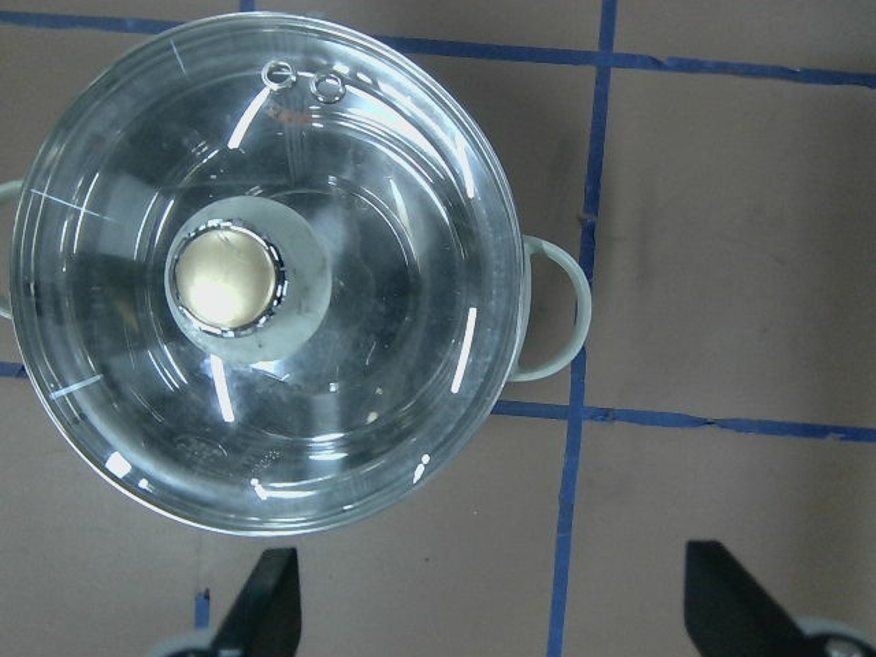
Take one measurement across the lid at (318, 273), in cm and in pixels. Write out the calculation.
Actual size ~ 24.0 cm
Opposite edges: (11, 273), (520, 273)
Size in the image = 520 - 11 = 509 px
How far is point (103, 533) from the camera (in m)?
0.440
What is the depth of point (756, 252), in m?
0.426
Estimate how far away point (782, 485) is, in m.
0.432
